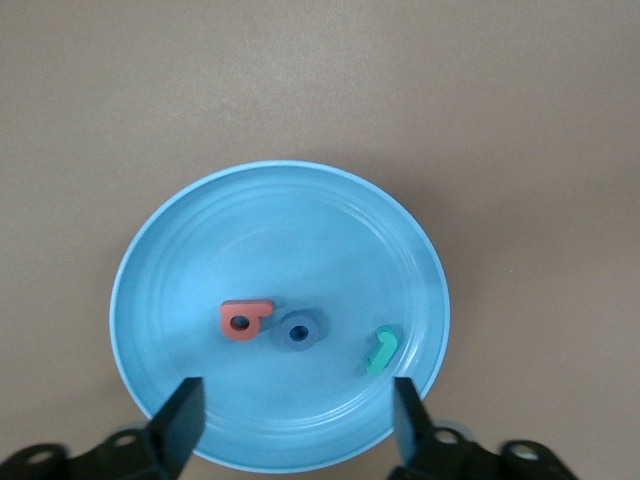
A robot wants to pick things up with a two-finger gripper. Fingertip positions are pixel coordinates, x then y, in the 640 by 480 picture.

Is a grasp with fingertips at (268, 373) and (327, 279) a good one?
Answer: Yes

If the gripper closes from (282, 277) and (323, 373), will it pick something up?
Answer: Yes

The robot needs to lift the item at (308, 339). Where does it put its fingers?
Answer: [[287, 276], [310, 378]]

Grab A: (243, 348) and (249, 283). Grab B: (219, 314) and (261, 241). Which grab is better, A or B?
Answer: A

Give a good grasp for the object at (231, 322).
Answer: [[247, 281], [250, 352]]

